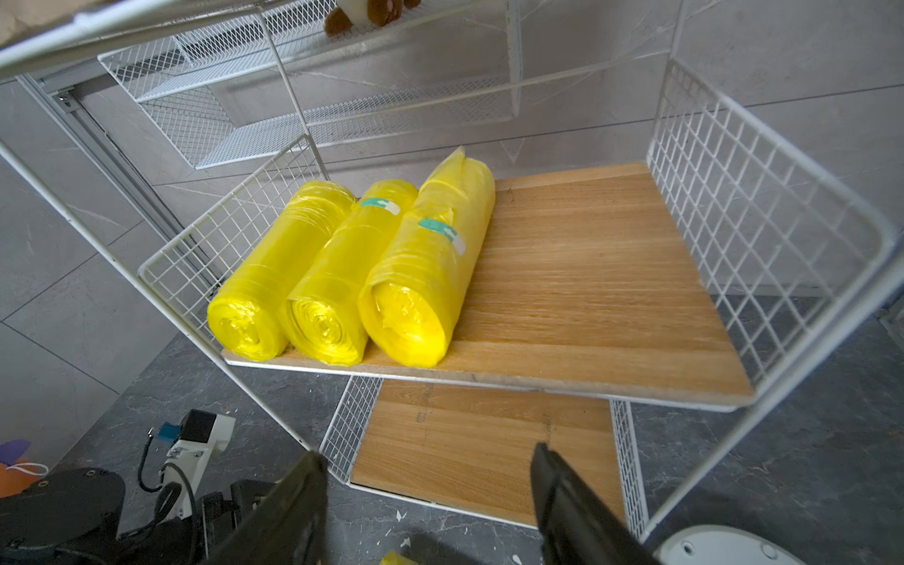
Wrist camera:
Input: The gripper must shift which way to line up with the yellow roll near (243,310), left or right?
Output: left
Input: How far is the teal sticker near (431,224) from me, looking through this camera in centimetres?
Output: 17.1
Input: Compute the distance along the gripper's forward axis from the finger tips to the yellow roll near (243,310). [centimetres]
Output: 8.4
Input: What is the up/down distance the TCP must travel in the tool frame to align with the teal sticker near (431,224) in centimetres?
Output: up by 3.8
